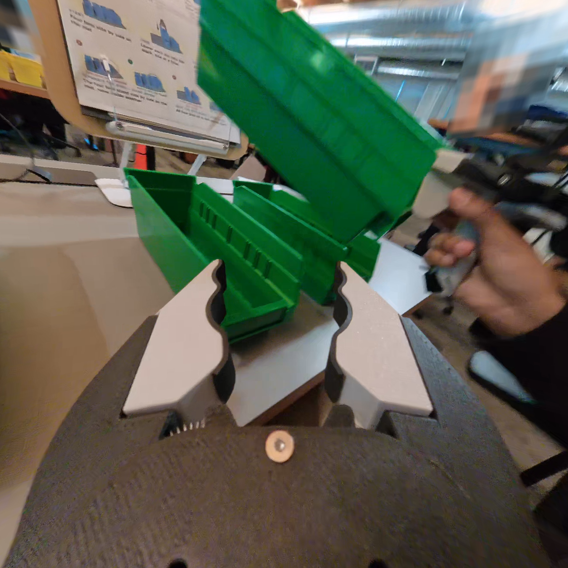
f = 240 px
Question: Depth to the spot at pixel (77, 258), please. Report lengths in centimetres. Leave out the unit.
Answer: 30.9

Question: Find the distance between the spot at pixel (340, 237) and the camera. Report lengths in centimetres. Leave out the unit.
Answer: 23.7

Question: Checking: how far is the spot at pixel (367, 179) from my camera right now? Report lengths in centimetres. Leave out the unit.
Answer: 19.7

